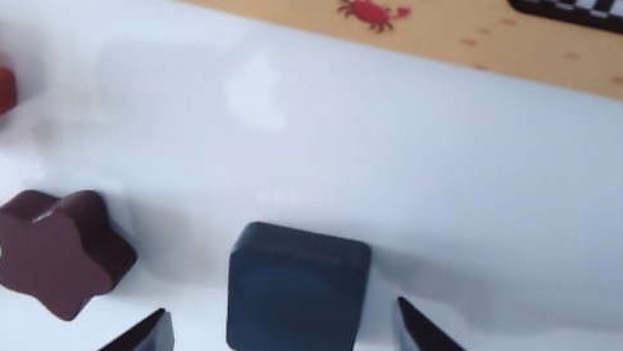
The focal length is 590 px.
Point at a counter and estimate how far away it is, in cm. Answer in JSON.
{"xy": [567, 244], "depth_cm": 13.1}
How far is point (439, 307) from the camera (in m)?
0.147
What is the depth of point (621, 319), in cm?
13.8
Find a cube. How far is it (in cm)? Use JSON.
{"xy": [297, 295], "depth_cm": 13.7}
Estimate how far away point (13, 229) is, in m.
0.145
